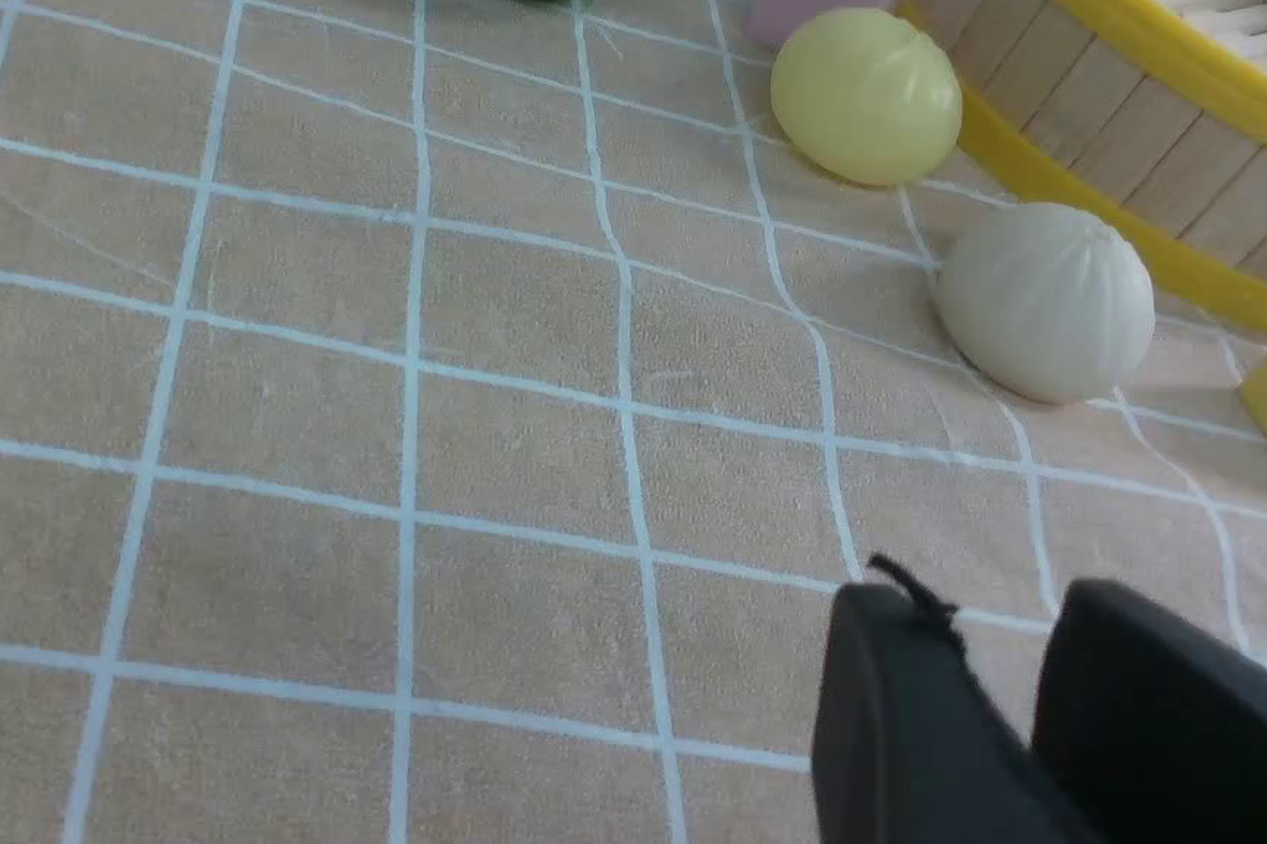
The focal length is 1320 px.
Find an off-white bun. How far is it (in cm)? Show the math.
Position in the image: (1046, 303)
Endpoints: (959, 234), (1138, 368)
Apparent span = sqrt((1138 - 959)**2 + (368 - 234)**2) = 224 px
Actual span ~ 5.4 cm
Distance = focal length * actual span / apparent span = 1320 * 5.4 / 224 = 31.8 cm
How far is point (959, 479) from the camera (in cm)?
30.7
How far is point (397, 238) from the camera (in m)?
0.303
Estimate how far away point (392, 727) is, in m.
0.225
